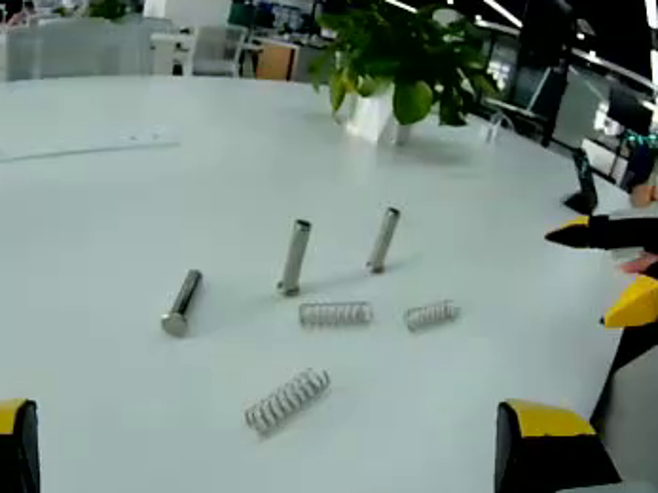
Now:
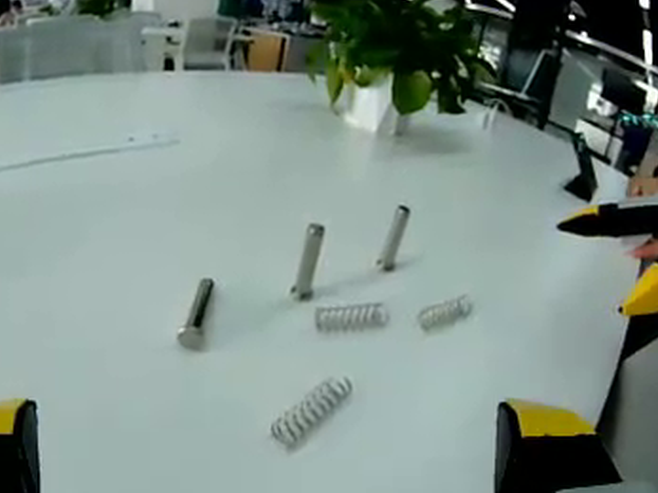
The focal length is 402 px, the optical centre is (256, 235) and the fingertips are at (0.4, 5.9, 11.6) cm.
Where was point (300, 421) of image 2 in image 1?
[275, 410]
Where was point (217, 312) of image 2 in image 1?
[203, 303]
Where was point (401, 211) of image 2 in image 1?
[390, 213]
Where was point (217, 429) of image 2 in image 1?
[194, 415]
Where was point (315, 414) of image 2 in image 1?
[291, 404]
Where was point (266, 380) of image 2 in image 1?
[246, 370]
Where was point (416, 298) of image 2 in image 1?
[401, 299]
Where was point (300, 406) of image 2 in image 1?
[276, 395]
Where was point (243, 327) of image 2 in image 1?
[228, 318]
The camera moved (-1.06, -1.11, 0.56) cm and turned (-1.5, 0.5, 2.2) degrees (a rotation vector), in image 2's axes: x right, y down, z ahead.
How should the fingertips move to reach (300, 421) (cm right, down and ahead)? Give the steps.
Match in image 1: (275, 410)
Lens distortion: too large to triangulate
Depth ≈ 19.1 cm
Right of the camera ≈ 2.3 cm
Down from the camera ≈ 9.7 cm
From the fingertips = (right, down, depth) − fingertips = (2.3, 9.7, 19.1) − (0.4, 5.9, 11.6) = (1.9, 3.8, 7.5) cm
Is that point where the fingertips would close? no
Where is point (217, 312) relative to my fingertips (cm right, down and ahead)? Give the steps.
Match in image 1: (203, 303)
Lens distortion: small
With the camera's turn undone = (203, 303) rotated by (1.5, -0.5, -2.2) degrees = (202, 294)
Disparity in y = 294 − 312 = -18 px
Pixels from centre = 294 − 235 = 59 px
Depth = (focal length × move down − pixels from centre × move ahead) ÷ disparity = (402 × (-1.11) − 59 × 0.56) ÷ (-18) = (-446.22 − 33.04) ÷ (-18) = -479.26 ÷ (-18) = 26.6 cm
Right of the camera = (x − centre x) × depth ÷ focal length = (217 − 256) × 26.6 ÷ 402 = -2.6 cm
Down from the camera = (y − centre y) × depth ÷ focal length = (312 − 235) × 26.6 ÷ 402 = 5.1 cm
From the fingertips = (right, down, depth) − fingertips = (-2.6, 5.1, 26.6) − (0.4, 5.9, 11.6) = (-3.0, -0.8, 15.0) cm
Is that point where the fingertips would close? no
